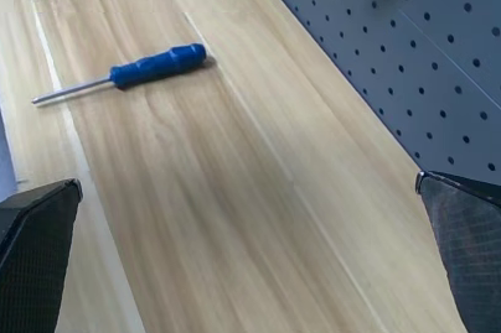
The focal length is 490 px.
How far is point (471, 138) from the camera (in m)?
0.319
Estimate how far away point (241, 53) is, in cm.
45.1
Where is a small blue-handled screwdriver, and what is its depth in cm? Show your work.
Pixel: (180, 58)
Endpoints: (33, 99), (205, 52)
Size in the image = sqrt((205 - 33)^2 + (99 - 52)^2) = 178 px
Real size: about 15.3 cm
Distance from the camera = focal length * real size / size in the image = 490 * 15.3 / 178 = 42.1 cm
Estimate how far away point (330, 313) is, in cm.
30.9
